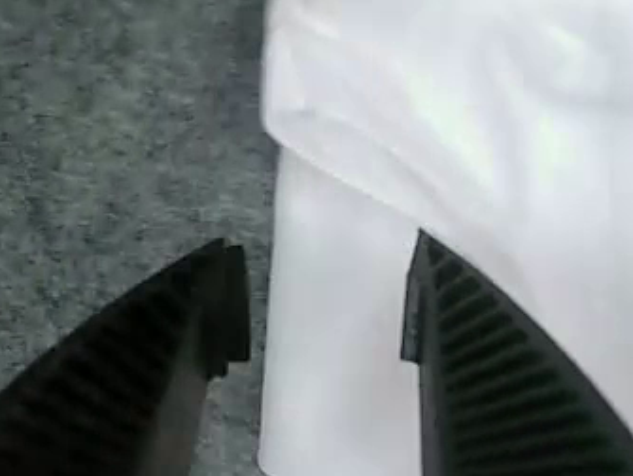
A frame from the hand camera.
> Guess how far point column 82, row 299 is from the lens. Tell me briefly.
Roughly 20.8 centimeters.
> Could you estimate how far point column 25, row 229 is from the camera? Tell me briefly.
Close to 19.8 centimeters.
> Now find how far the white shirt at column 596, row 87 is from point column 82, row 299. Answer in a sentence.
My estimate is 12.7 centimeters.
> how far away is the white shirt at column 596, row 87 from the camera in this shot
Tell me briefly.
15.9 centimeters.
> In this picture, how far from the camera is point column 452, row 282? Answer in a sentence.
It's about 12.3 centimeters away.
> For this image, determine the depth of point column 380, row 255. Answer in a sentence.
Its depth is about 17.6 centimeters.
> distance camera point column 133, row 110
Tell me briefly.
Around 17.7 centimeters.
